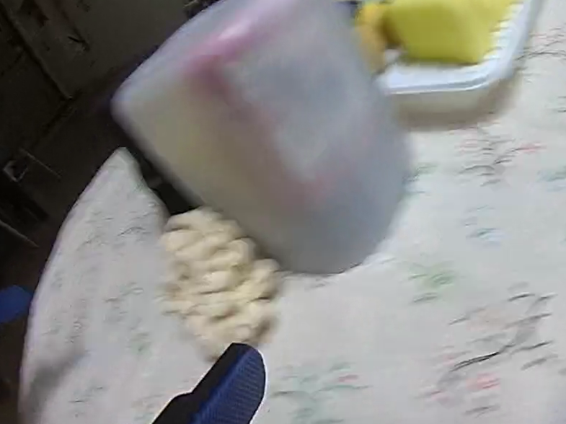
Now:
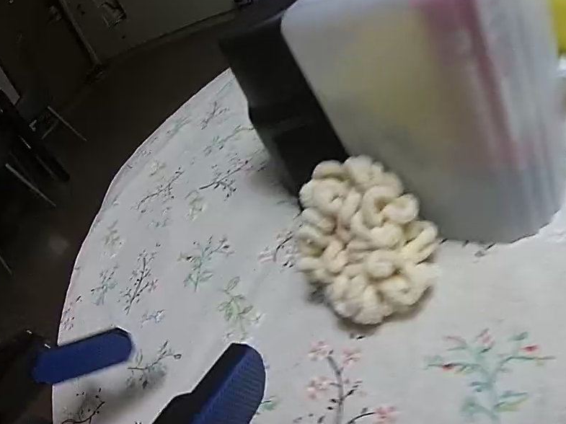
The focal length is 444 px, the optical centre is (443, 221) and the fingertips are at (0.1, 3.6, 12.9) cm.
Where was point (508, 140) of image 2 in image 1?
[296, 184]
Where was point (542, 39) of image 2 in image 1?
[327, 75]
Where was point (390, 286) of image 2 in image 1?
[232, 323]
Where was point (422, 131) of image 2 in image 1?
[231, 185]
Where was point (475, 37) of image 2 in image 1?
[231, 99]
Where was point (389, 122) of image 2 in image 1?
[208, 179]
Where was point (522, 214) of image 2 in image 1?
[340, 247]
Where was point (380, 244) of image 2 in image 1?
[216, 287]
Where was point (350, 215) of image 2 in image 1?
[194, 263]
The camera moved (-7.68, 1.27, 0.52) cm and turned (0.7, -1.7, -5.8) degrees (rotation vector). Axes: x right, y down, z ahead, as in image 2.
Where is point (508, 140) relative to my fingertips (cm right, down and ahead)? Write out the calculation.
Same point in image 1: (296, 184)
Lens distortion: small
Without the rotation = (296, 184) rotated by (-0.7, 1.7, 5.8) degrees = (315, 176)
Shift in x = 315 - 508 = -193 px
Pixels from centre = 315 - 443 = -128 px
Depth = (focal length × move right - pixels from centre × move ahead) / shift = (444 × (-7.68) - (-128) × 0.52) / (-193) = (-3409.92 - (-66.56)) / (-193) = -3343.36 / (-193) = 17.3 cm
Right of the camera = (x - centre x) × depth / focal length = (508 - 443) × 17.3 / 444 = 2.5 cm
Down from the camera = (y - centre y) × depth / focal length = (140 - 221) × 17.3 / 444 = -3.2 cm
Offset = (right, down, depth) - fingertips = (2.5, -3.2, 17.3) - (0.1, 3.6, 12.9) = (2.4, -6.8, 4.4) cm
Between the fingers? no
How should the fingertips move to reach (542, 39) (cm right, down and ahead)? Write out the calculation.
Same point in image 1: (327, 75)
Lens distortion: too large to triangulate
Estimated depth ≈ 16.5 cm
Right of the camera ≈ 4.0 cm
Down from the camera ≈ -7.3 cm
Offset = (right, down, depth) - fingertips = (4.0, -7.3, 16.5) - (0.1, 3.6, 12.9) = (3.9, -10.9, 3.6) cm
Between the fingers? no
